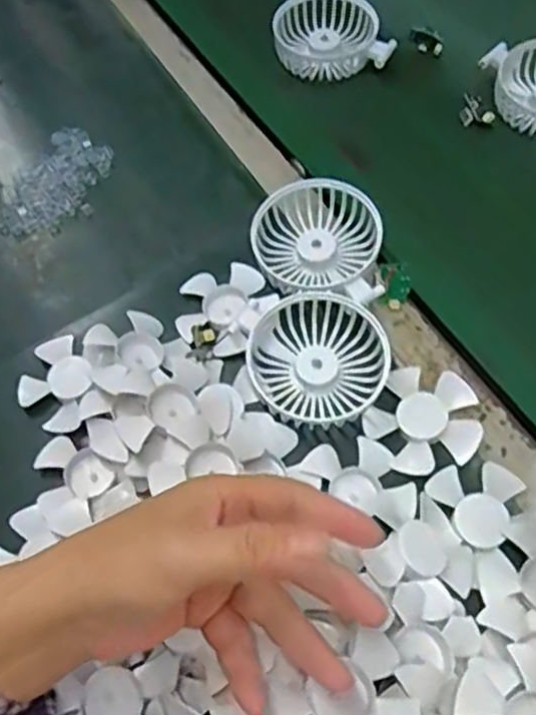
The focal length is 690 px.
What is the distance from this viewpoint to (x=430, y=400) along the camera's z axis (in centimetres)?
43.8

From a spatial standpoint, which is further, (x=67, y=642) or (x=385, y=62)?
(x=385, y=62)

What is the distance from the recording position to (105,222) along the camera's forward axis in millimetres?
536

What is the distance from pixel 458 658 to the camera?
1.173 feet

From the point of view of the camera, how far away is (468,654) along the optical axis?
0.361 metres

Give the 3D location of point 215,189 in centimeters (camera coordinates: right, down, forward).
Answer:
(-4.2, -13.4, 54.9)

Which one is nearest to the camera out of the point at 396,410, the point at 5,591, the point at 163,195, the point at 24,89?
the point at 5,591

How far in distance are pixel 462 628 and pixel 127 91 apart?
1.633 feet

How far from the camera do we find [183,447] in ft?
1.378

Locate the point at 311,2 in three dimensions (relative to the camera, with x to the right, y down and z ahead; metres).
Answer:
(0.039, -0.322, 0.622)

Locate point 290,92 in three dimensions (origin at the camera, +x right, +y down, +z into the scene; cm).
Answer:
(1.9, -23.3, 60.5)

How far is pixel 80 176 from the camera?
1.816 ft

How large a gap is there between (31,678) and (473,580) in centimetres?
23.6

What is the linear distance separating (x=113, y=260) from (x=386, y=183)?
231mm

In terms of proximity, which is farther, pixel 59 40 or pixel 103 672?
pixel 59 40

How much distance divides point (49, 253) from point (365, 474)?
11.45 inches

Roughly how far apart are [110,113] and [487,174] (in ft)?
1.054

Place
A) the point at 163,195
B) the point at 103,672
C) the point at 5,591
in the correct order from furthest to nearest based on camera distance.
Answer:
the point at 163,195 → the point at 103,672 → the point at 5,591

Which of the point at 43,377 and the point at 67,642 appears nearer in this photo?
the point at 67,642

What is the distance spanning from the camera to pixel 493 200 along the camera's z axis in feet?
1.871

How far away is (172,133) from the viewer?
0.572 meters

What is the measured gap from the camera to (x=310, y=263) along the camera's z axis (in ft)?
1.621
